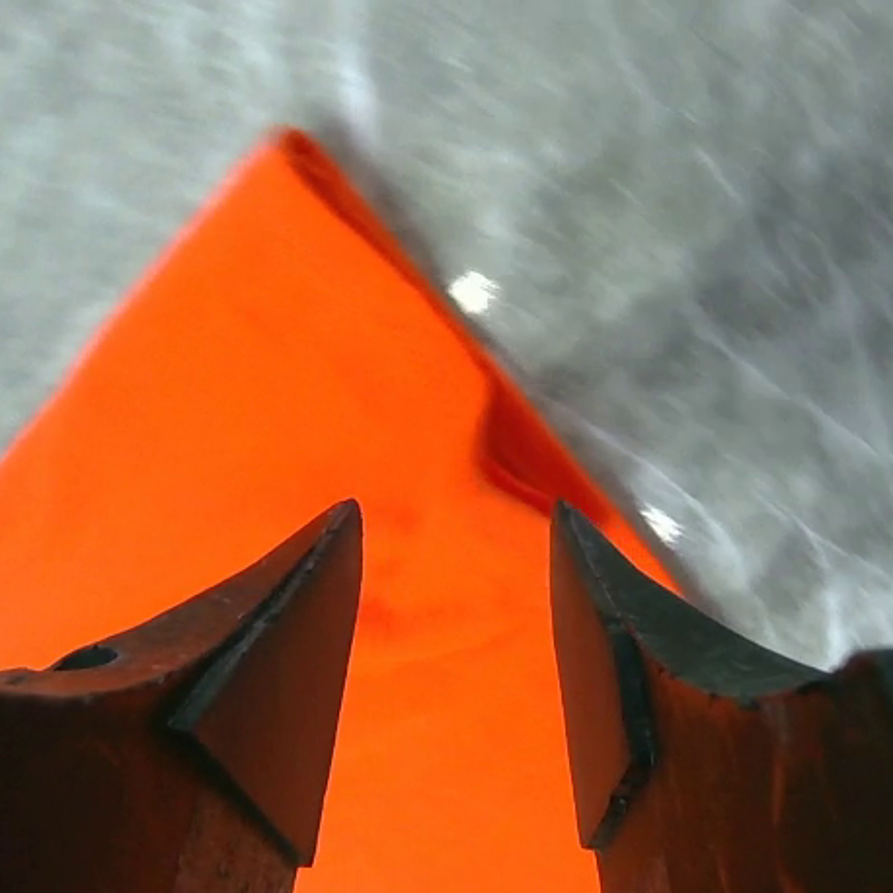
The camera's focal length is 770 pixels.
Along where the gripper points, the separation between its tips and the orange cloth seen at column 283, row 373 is 5.8 centimeters.
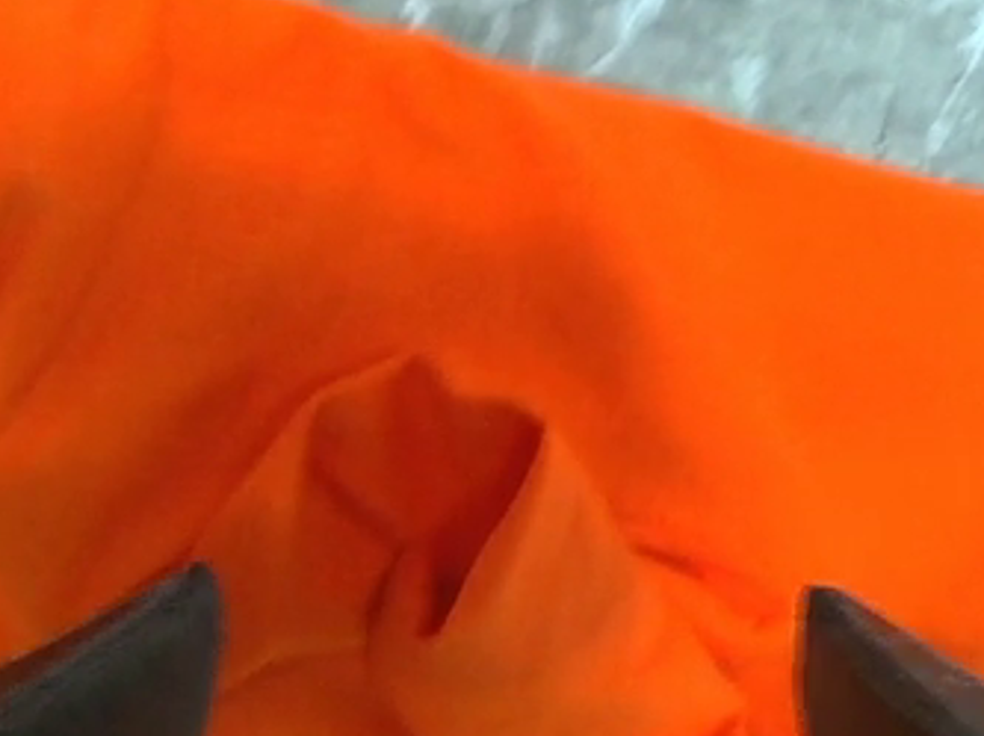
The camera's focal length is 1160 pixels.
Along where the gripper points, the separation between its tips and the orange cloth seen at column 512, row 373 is 6.2 centimeters.
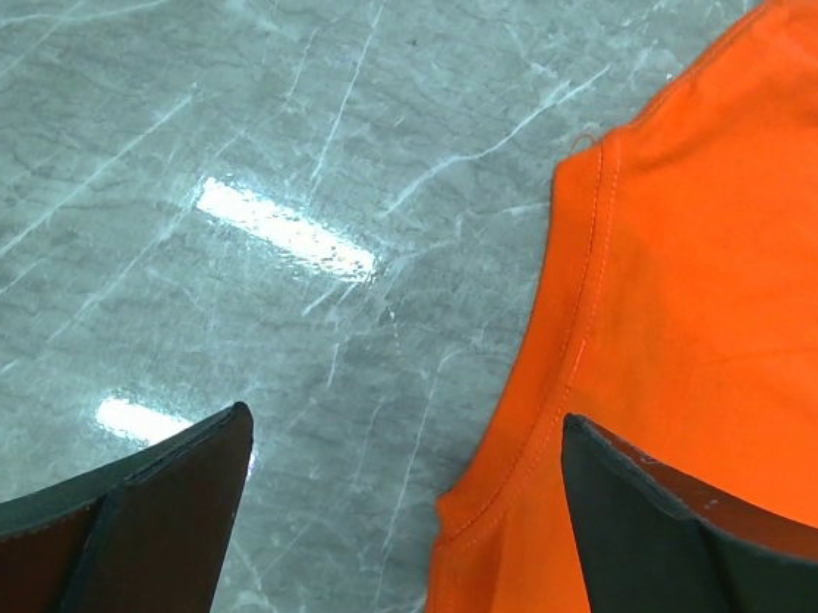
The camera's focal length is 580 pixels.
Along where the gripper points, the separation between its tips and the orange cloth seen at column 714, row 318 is 11.6 centimeters.
